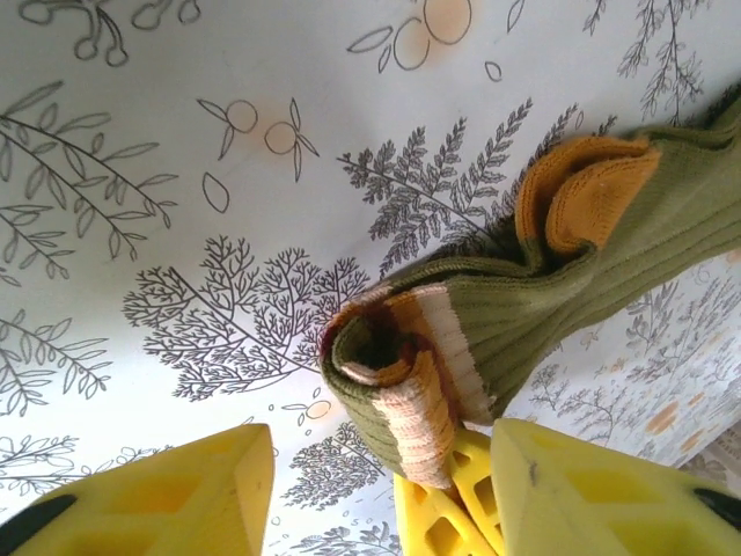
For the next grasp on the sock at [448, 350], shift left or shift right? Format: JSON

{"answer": "right"}

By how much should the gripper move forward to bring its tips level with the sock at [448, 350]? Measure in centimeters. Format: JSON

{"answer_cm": 4.8}

